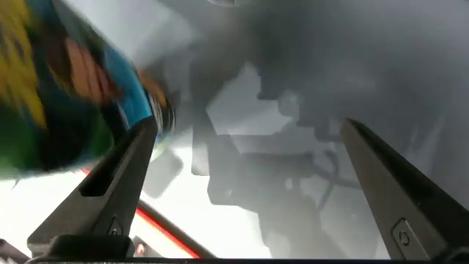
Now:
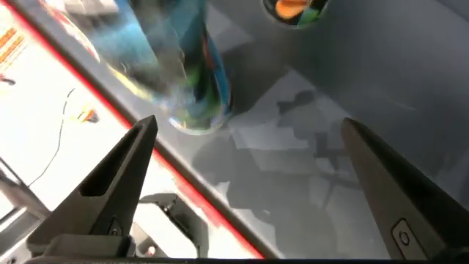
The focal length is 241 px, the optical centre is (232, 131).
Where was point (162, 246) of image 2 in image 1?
[151, 244]
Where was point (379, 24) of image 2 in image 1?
out of view
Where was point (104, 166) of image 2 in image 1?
on the gripper
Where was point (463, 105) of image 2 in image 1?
[430, 76]
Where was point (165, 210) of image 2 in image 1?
hidden
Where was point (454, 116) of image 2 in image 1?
[422, 90]
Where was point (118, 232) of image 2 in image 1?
on the gripper
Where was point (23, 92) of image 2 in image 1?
out of view
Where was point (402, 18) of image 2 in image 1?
out of view
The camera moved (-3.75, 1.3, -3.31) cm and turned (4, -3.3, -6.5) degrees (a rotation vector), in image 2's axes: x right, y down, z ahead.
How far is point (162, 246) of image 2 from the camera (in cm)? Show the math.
Match in image 1: (151, 244)
Lens distortion: small
With the camera's turn undone = (151, 244) rotated by (-4, 3.3, 6.5) degrees = (150, 253)
Disparity in x = 150 − 162 = -12 px
Pixels from centre = 150 − 232 = -82 px
Depth = (focal length × move right − pixels from centre × move ahead) / disparity = (241 × (-3.75) − (-82) × (-3.31)) / (-12) = (-903.75 − 271.42) / (-12) = -1175.17 / (-12) = 97.9 cm
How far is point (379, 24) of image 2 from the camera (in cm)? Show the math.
Match in image 1: out of view, so can't triangulate
Depth by eye ≈ 26.4 cm
